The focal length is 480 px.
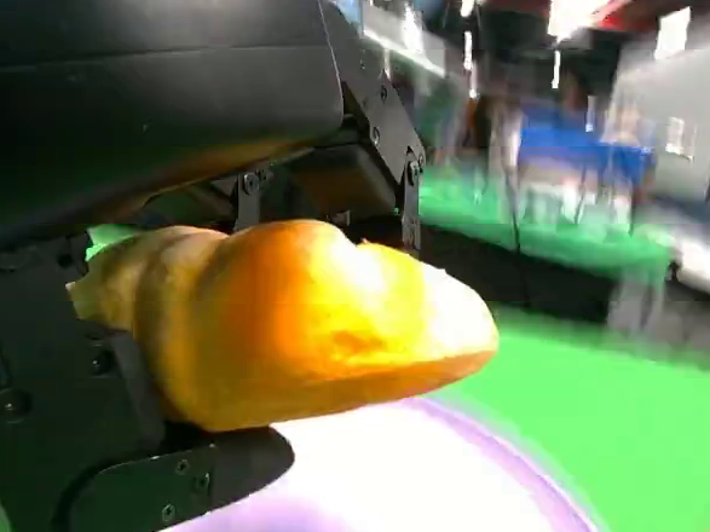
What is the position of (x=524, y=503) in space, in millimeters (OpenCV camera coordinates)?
(79, 111, 221)

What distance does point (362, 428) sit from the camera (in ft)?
0.842

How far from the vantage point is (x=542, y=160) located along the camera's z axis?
1.205m

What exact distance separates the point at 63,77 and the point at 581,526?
0.244 metres

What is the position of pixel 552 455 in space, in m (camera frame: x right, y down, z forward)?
(0.115, 0.111, 0.277)

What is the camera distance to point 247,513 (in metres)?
0.187

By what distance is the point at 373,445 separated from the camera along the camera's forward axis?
0.802 feet

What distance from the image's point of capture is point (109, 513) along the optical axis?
7.4 centimetres

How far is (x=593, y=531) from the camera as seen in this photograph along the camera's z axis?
0.662ft

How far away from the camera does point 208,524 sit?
0.178 meters

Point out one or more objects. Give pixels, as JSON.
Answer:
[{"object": "plate", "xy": [443, 493]}, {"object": "bread", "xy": [287, 323]}]

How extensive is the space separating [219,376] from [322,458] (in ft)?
0.522

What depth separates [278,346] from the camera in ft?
0.279
